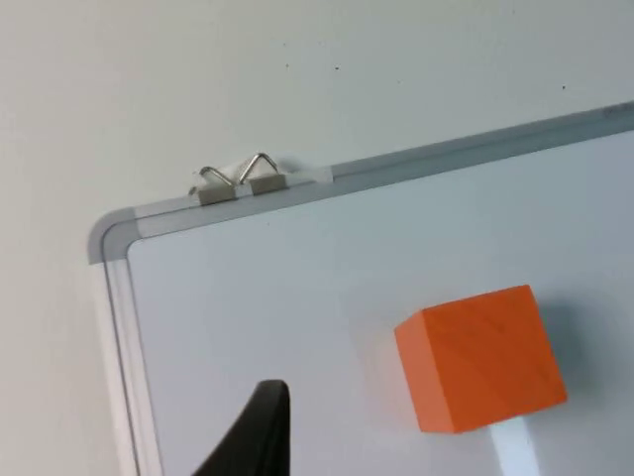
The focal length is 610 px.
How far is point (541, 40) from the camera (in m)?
0.389
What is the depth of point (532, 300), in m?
0.262
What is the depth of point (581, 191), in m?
0.347
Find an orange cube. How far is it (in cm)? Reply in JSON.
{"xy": [481, 360], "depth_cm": 25.2}
